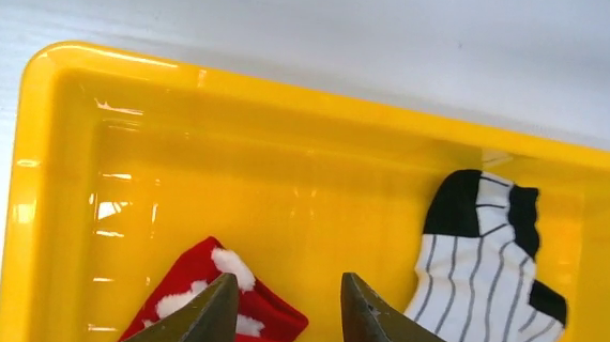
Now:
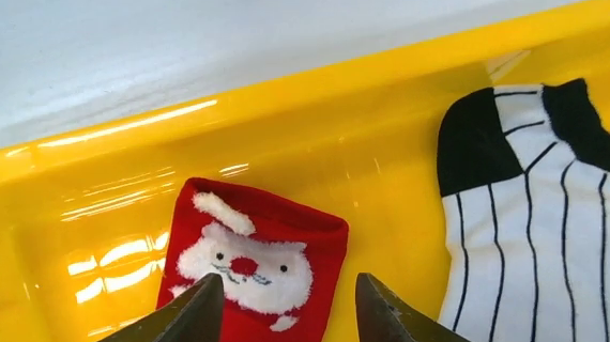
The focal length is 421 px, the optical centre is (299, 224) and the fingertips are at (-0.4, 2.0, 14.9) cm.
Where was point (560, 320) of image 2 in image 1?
out of view
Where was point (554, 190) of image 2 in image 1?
[495, 256]
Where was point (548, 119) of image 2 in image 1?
[508, 206]
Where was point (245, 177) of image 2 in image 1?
[297, 160]
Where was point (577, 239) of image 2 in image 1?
[500, 294]
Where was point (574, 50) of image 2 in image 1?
[539, 169]
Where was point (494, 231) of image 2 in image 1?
[451, 270]
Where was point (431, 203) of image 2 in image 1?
[414, 235]
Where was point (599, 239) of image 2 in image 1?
[512, 299]
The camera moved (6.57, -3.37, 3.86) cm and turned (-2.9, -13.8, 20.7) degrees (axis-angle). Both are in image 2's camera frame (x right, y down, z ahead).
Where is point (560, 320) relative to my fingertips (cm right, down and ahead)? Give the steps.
In image 1: out of view, so can't triangulate
Estimated depth ≈ 17.8 cm
Right of the camera ≈ 11.2 cm
Down from the camera ≈ 4.1 cm
Offset = (right, down, depth) - fingertips = (11.2, 4.1, 17.8) - (-0.4, 2.0, 14.9) = (11.6, 2.1, 2.9) cm
Is that point where the fingertips would close? no
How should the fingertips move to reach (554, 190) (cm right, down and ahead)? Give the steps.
In image 1: (495, 256)
Lens distortion: small
Without the rotation = (495, 256) rotated by (2.9, 13.8, -20.7) degrees = (630, 135)
Disparity in x = 630 - 554 = 76 px
Pixels from centre = 630 - 299 = 331 px
Depth = (focal length * move right - pixels from centre * move ahead) / disparity = (421 * 6.57 - 331 * 3.86) / 76 = (2765.97 - 1277.66) / 76 = 1488.31 / 76 = 19.6 cm
Right of the camera = (x - centre x) * depth / focal length = (554 - 299) * 19.6 / 421 = 11.9 cm
Down from the camera = (y - centre y) * depth / focal length = (190 - 224) * 19.6 / 421 = -1.6 cm
Offset = (right, down, depth) - fingertips = (11.9, -1.6, 19.6) - (-0.4, 2.0, 14.9) = (12.3, -3.6, 4.7) cm
Is that point where the fingertips would close? no
